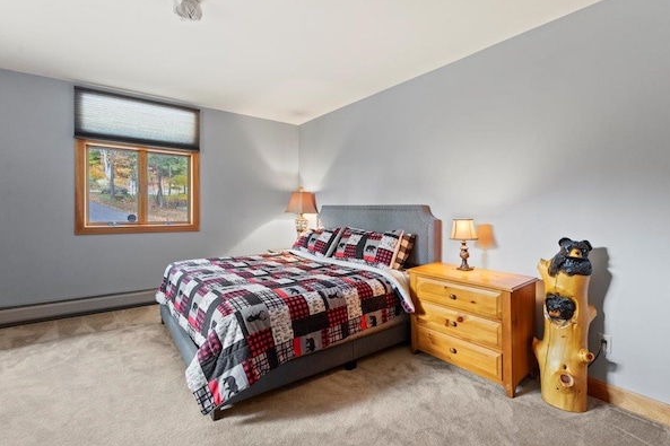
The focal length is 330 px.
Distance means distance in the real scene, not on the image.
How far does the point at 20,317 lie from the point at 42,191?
128 cm

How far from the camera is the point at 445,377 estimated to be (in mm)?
2340

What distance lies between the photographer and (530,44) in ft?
8.07

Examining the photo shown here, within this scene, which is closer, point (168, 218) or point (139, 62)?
point (139, 62)

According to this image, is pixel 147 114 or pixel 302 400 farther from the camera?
pixel 147 114

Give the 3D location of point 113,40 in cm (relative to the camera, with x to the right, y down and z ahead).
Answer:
(-178, -147, 255)

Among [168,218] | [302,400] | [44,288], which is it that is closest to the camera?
[302,400]

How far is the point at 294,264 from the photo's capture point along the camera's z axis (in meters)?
3.24

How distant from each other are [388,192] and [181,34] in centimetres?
241

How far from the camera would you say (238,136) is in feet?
15.0

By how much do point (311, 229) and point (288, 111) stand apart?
1.68m

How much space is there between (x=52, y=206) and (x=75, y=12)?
211 cm

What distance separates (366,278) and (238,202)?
2.64 metres

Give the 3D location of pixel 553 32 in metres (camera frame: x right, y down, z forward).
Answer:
(1.53, -1.34, 2.33)

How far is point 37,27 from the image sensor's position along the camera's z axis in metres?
2.36

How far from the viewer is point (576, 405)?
6.44ft

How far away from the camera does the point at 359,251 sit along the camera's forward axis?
10.7 ft

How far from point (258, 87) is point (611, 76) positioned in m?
3.05

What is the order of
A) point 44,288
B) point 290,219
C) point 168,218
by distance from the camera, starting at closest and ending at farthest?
point 44,288
point 168,218
point 290,219

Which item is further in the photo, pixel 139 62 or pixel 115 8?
pixel 139 62

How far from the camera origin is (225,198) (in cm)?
448

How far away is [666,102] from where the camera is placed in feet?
6.24

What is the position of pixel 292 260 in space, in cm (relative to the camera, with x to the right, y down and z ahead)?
(-47, 40, 350)
